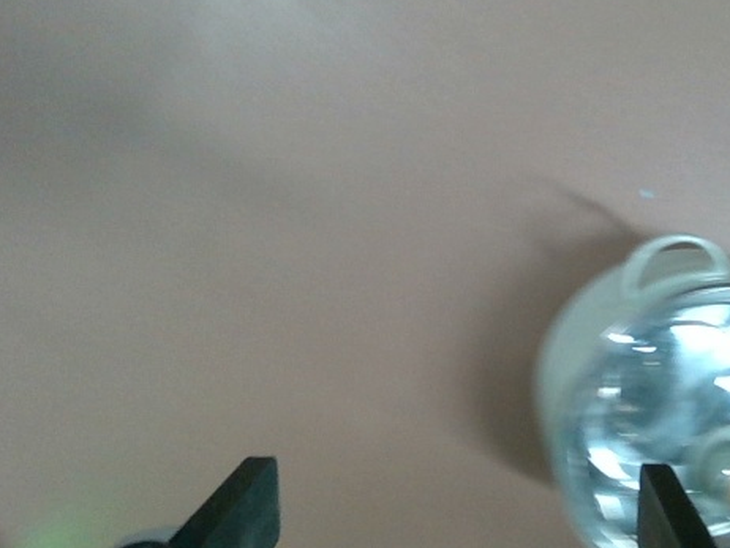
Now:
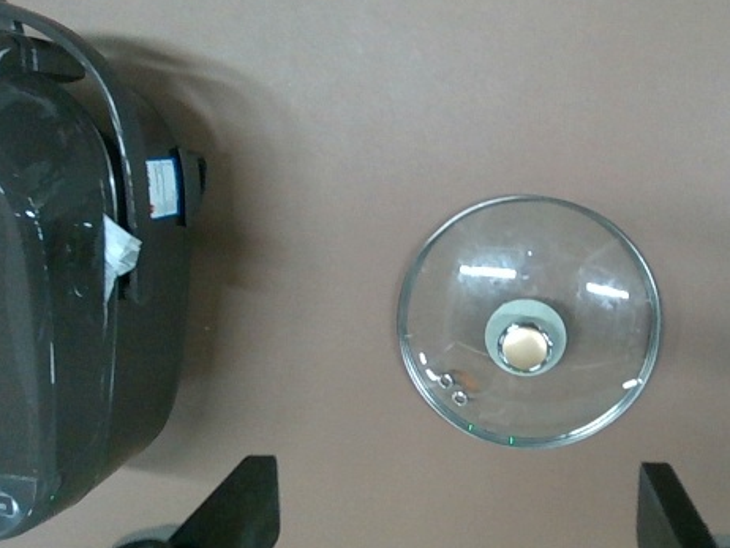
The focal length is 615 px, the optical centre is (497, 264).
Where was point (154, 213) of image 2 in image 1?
out of view
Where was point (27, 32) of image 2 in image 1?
out of view
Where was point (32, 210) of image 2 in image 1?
out of view
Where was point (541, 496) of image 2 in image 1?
[134, 311]
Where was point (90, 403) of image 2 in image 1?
out of view
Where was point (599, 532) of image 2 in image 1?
[189, 368]
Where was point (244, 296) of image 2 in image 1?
out of view
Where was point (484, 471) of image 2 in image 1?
[78, 265]
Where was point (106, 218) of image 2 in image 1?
out of view
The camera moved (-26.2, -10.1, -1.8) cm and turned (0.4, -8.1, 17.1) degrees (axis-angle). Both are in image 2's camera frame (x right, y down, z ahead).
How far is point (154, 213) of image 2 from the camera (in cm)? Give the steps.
Same point in image 1: out of view, so can't triangulate
Depth by eye ≈ 44.9 cm
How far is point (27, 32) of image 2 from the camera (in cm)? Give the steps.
Same point in image 1: out of view, so can't triangulate
Depth by eye ≈ 43.2 cm
